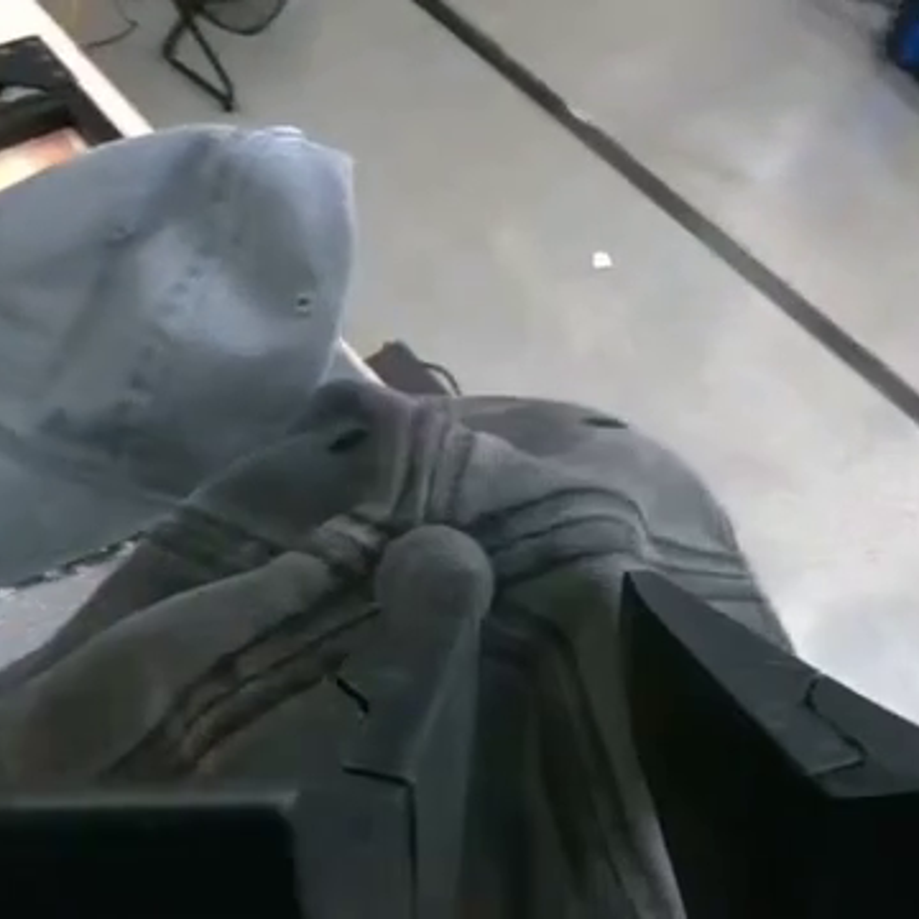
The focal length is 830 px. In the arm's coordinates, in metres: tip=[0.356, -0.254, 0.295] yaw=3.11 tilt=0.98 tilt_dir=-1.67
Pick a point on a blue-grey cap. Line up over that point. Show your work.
Blue-grey cap: at (85, 307)
Where the gripper would land: (550, 622)
Offset right in the picture ≈ -0.116 m
Offset up in the picture ≈ 0.121 m
Picture right, in the arm's axes = (cos(yaw), sin(yaw)) = (cos(3.11), sin(3.11)) = (-1.000, 0.032)
Picture up, in the arm's axes = (-sin(yaw), cos(yaw)) = (-0.032, -1.000)
Move = offset right · picture right + offset up · picture up = -0.116 · (-1.000, 0.032) + 0.121 · (-0.032, -1.000) = (0.112, -0.125) m
Target = tip + move = (0.356, -0.254) + (0.112, -0.125) = (0.468, -0.379) m
Length of the move = √(0.112² + (-0.125)²) = 0.168 m
Lined up already (within 0.02 m)? 0.168 ≥ 0.02, so no
